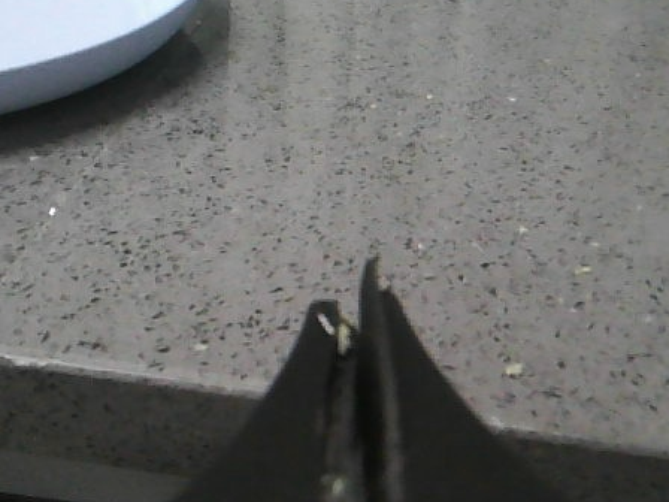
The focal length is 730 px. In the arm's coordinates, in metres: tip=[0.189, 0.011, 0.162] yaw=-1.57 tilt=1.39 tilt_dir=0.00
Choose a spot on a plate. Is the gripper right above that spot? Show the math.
Plate: at (2, 8)
Going straight down, the gripper lands: below the picture
Error right in the picture ~ -0.173 m
Error up in the picture ~ 0.265 m
Picture right, in the arm's axes = (cos(yaw), sin(yaw)) = (cos(-1.57), sin(-1.57)) = (0.001, -1.000)
Picture up, in the arm's axes = (-sin(yaw), cos(yaw)) = (1.000, 0.001)
Move = error right * picture right + error up * picture up = -0.173 * (0.001, -1.000) + 0.265 * (1.000, 0.001) = (0.265, 0.173) m
Target = tip + move = (0.189, 0.011) + (0.265, 0.173) = (0.454, 0.184) m
Distance to move = sqrt(0.265**2 + 0.173**2) = 0.316 m
Lined up (within 0.02 m)? 0.316 >= 0.02, so no
